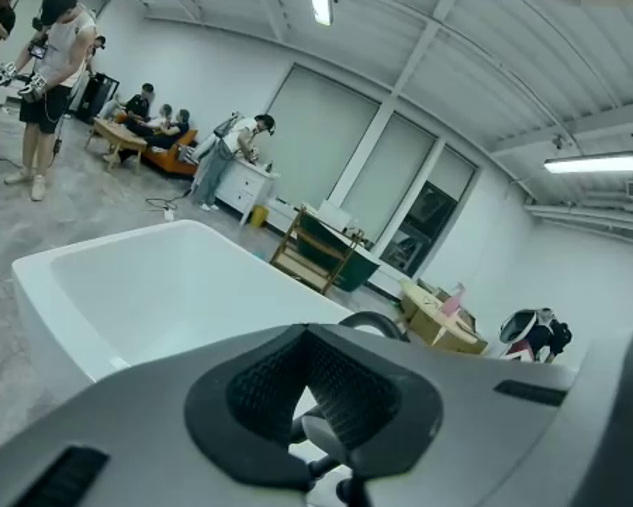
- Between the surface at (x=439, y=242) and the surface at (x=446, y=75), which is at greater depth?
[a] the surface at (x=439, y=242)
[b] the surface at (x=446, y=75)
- a
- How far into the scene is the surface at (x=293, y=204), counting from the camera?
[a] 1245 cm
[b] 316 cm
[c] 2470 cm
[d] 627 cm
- b
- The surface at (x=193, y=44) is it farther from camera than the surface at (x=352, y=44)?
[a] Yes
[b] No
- a
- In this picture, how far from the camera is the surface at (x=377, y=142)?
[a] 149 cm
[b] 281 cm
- b
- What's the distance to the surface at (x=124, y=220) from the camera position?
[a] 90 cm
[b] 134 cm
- b
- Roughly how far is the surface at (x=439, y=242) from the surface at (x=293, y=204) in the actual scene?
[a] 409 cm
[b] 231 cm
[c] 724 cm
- b
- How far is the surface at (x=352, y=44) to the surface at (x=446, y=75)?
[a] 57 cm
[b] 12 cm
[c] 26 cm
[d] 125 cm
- d
